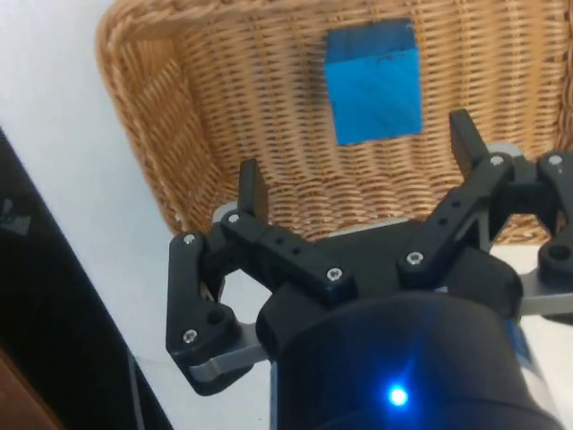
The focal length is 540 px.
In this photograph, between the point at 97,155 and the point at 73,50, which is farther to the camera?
the point at 97,155

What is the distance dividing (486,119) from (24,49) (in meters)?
0.311

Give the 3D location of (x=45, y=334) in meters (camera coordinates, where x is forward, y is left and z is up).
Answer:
(1.196, 0.529, -0.239)

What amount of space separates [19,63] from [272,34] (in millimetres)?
179

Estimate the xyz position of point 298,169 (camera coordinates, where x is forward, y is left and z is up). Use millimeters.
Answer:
(404, -8, 41)

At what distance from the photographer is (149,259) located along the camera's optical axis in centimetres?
50.3

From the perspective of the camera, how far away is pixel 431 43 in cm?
33.1

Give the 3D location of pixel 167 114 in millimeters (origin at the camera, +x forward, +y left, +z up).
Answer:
(350, 77, 71)

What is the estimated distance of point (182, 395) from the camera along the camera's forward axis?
666 mm

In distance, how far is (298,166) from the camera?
402mm

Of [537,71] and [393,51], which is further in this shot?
[537,71]

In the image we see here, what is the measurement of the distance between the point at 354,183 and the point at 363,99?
110 millimetres

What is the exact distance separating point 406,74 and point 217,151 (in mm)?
160

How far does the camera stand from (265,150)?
1.293ft

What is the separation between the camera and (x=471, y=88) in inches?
13.70

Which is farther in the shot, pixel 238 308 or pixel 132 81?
pixel 238 308

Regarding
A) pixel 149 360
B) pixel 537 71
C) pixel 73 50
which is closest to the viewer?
pixel 537 71

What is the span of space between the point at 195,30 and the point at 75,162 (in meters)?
0.162

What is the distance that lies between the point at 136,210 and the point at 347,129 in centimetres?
22.5

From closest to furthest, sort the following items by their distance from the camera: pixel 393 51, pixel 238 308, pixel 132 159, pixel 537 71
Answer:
pixel 393 51
pixel 537 71
pixel 132 159
pixel 238 308

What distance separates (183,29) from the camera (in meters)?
0.329

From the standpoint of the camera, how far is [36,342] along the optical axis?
1.195 meters

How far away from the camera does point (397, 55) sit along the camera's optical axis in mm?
283
